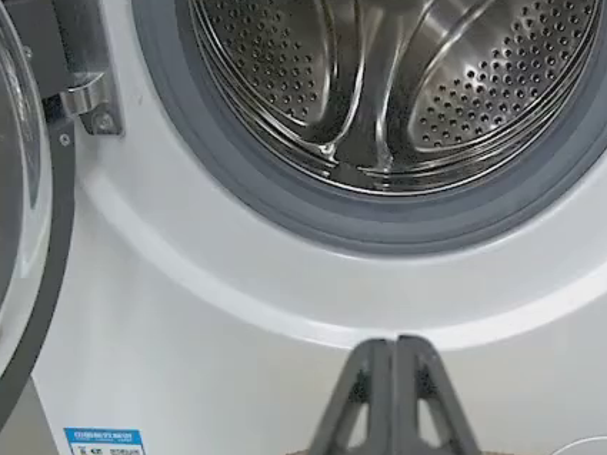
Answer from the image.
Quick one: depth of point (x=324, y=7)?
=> 821 millimetres
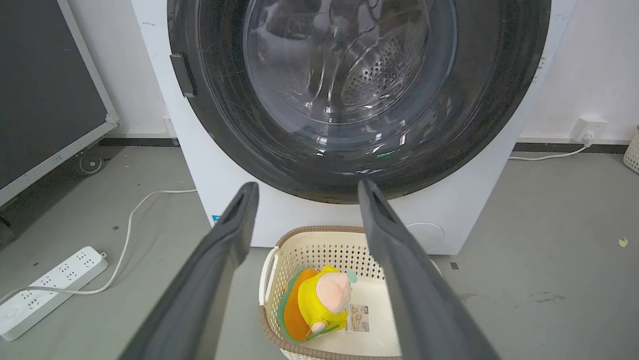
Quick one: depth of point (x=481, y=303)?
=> 559 millimetres
